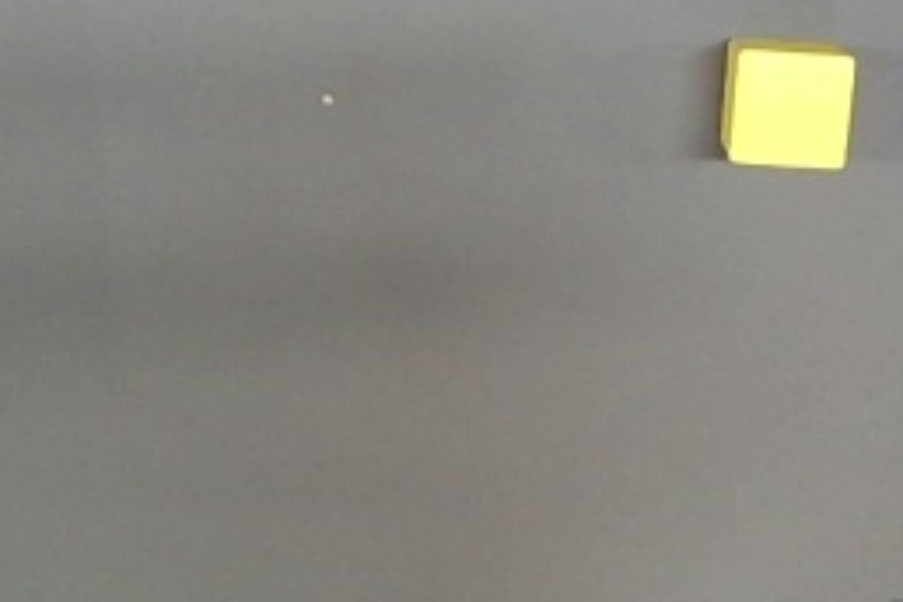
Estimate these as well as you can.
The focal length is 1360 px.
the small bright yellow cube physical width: 53 millimetres.
